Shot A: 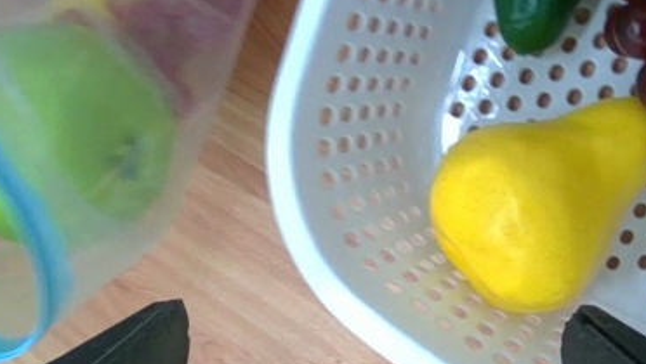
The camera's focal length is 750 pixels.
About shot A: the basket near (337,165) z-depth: 0.28 m.
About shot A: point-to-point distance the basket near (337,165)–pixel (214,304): 0.15 m.
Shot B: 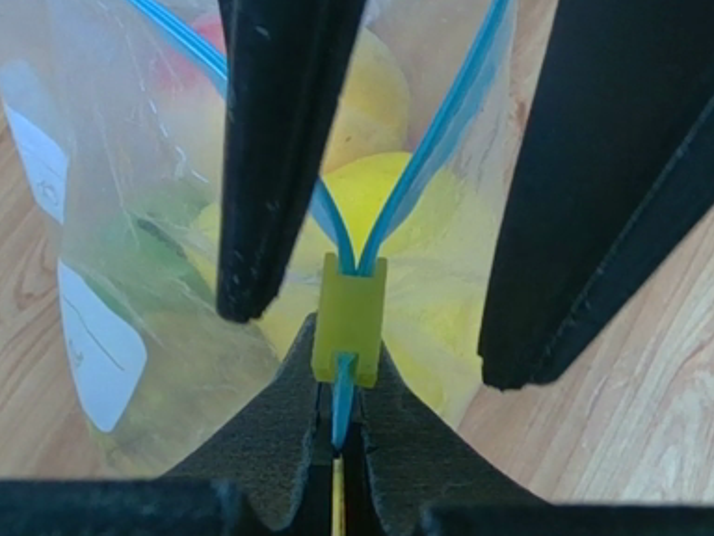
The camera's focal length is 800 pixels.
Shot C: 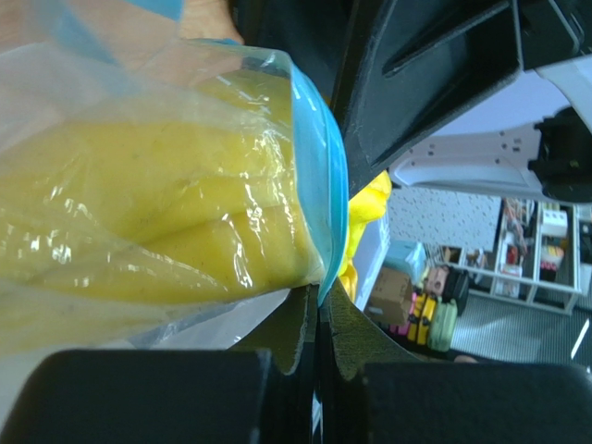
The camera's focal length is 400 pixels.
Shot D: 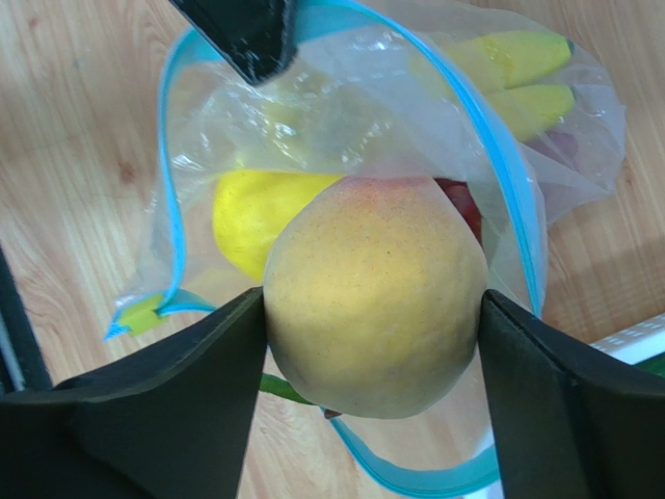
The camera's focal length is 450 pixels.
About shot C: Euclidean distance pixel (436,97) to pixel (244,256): 0.08 m.
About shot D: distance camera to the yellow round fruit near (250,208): 0.19 m.
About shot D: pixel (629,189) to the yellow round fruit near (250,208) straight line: 0.25 m.
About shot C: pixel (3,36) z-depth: 0.26 m.
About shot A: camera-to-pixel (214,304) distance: 0.39 m.
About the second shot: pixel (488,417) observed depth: 0.34 m.
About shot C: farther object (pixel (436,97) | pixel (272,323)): Pixel (436,97).
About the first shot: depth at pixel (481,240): 0.25 m.
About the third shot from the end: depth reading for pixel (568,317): 0.08 m.
